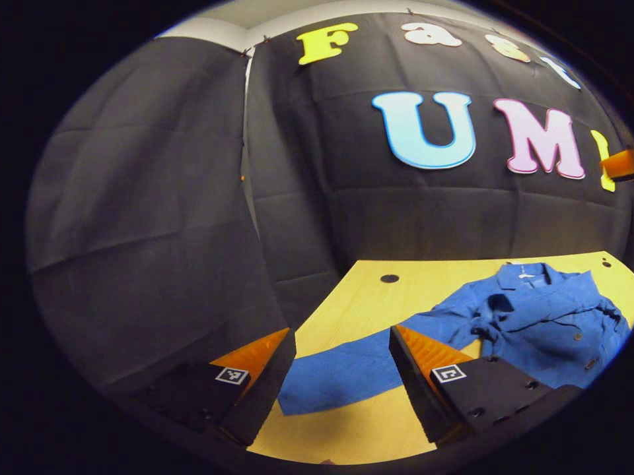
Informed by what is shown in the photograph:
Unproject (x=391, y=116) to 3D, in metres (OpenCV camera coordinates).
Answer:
(0.226, -0.451, 0.548)

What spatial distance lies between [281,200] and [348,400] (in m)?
0.730

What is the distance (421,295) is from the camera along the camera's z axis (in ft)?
1.450

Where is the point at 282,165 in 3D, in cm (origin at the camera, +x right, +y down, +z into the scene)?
(-13.5, -30.9, 75.9)

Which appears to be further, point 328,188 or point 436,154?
point 328,188

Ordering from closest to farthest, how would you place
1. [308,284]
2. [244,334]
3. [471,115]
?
1. [471,115]
2. [244,334]
3. [308,284]

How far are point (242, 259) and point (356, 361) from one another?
1.806 ft

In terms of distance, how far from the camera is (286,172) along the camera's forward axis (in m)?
0.766

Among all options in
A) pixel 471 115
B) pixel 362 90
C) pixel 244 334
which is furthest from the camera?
pixel 244 334

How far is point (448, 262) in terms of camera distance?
23.39 inches

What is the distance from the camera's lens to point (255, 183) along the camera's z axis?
0.751 m

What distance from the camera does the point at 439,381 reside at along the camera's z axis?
2.10 inches

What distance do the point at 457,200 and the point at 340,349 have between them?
588 millimetres

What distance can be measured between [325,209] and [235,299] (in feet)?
1.642

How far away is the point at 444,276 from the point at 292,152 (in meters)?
0.717

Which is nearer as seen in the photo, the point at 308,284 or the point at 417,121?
the point at 417,121

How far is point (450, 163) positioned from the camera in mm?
516

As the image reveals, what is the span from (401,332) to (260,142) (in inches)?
32.47

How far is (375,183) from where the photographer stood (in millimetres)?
668

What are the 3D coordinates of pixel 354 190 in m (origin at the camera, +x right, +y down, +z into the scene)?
(0.130, -0.186, 0.715)

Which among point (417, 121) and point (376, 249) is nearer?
point (417, 121)

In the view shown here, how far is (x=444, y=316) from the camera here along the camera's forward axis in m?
0.328

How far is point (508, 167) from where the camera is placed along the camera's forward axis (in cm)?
41.2
